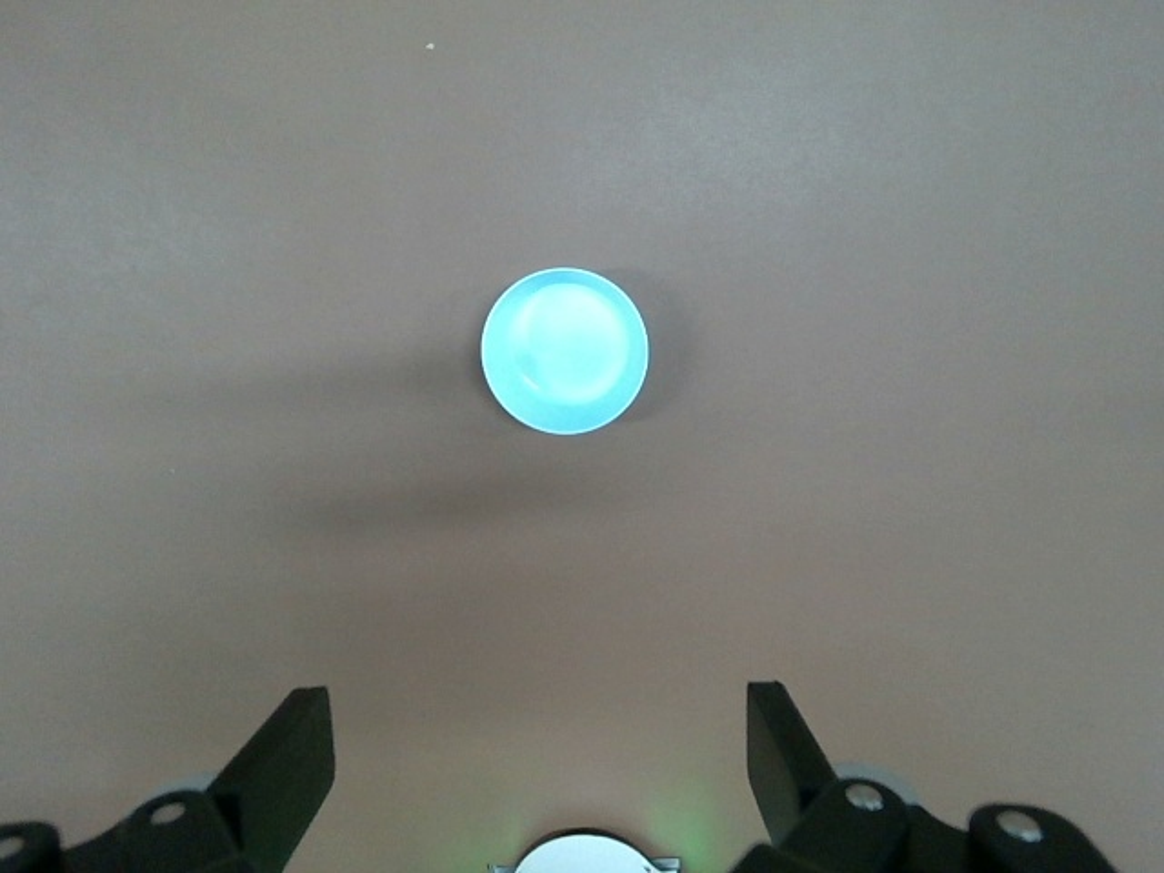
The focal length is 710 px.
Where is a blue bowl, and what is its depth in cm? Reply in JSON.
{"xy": [566, 353], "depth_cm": 55.3}
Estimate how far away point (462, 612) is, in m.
0.618
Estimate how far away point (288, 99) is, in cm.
50.7
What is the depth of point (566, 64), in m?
0.496
